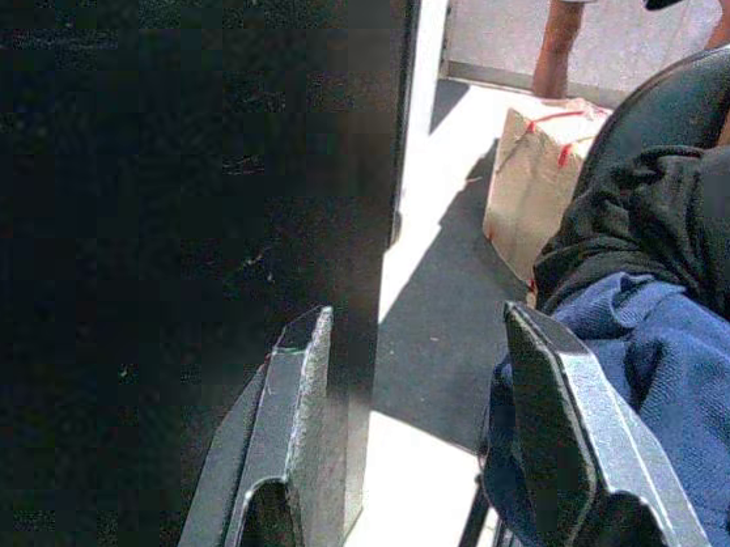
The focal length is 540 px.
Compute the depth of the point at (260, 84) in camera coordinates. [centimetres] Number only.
23.3
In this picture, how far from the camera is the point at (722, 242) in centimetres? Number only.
24.5
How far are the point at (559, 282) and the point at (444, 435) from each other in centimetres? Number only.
67.0
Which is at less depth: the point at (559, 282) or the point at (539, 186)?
point at (559, 282)
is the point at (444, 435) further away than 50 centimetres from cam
Yes
